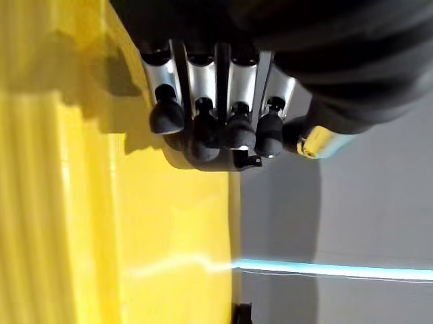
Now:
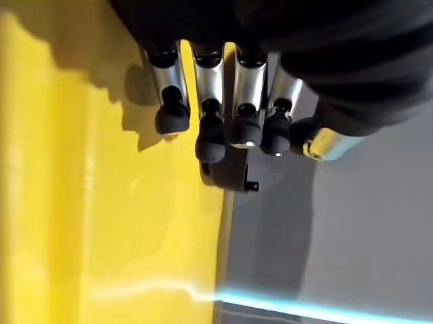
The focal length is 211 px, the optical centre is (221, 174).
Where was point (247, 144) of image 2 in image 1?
moved
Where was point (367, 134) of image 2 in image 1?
on the gripper
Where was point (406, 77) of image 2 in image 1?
on the gripper
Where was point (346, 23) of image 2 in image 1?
on the gripper
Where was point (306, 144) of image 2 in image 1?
on the gripper
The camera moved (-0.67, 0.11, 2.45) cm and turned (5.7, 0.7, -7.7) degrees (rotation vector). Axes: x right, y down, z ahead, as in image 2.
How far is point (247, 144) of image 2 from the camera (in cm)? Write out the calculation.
Match in image 1: it moved, so can't triangulate
Depth by eye ≈ 9.9 cm
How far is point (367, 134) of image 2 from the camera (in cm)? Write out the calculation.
Match in image 1: it moves with the camera, so can't triangulate
Depth by eye ≈ 7.7 cm
